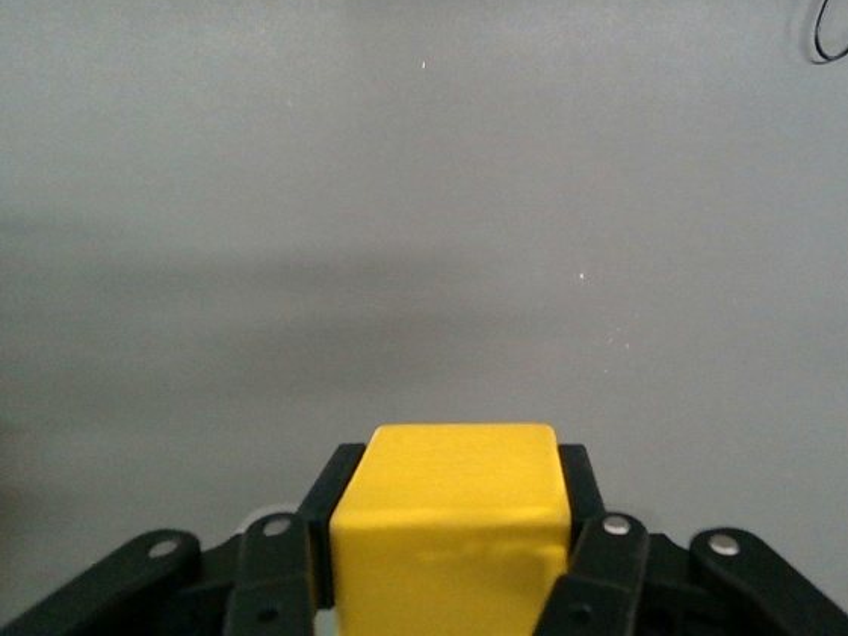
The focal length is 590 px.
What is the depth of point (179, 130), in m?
0.513
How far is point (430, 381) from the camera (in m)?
0.584
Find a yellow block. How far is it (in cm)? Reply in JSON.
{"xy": [451, 521], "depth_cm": 11.3}
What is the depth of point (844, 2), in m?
0.478
